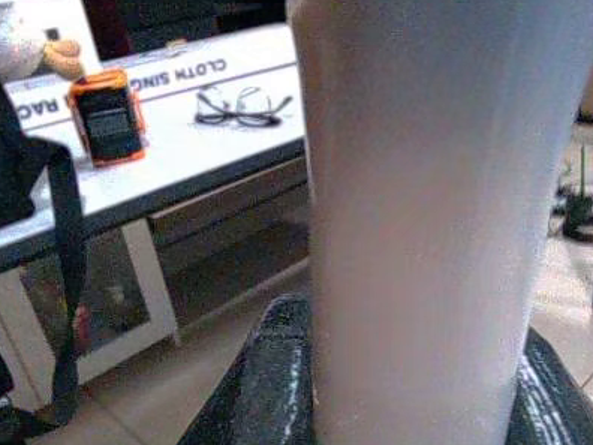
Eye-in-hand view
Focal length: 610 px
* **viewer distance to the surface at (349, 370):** 58 millimetres
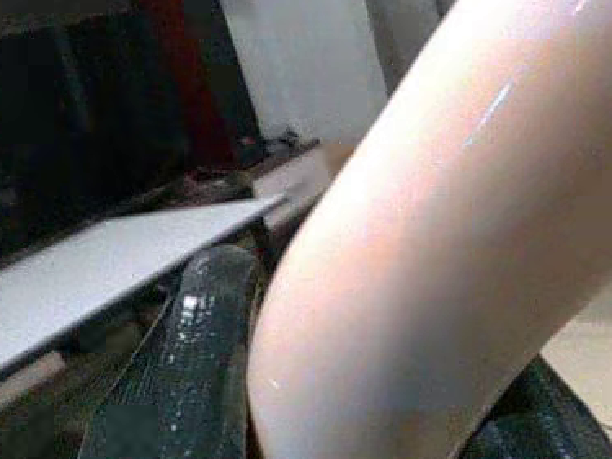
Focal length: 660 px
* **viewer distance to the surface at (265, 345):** 65 millimetres
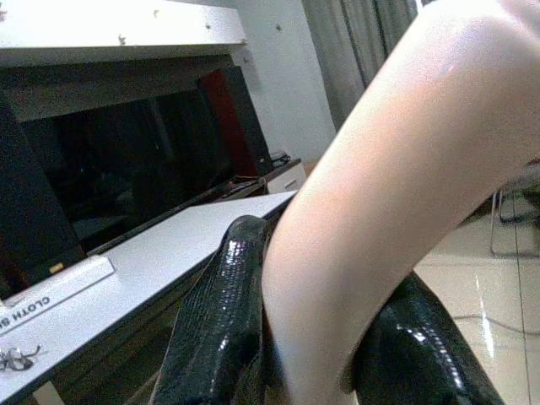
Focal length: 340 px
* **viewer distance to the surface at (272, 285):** 63 millimetres
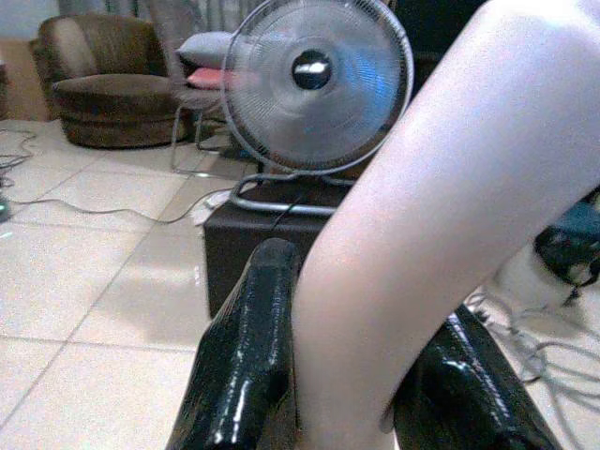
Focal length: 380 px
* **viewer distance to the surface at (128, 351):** 830 millimetres
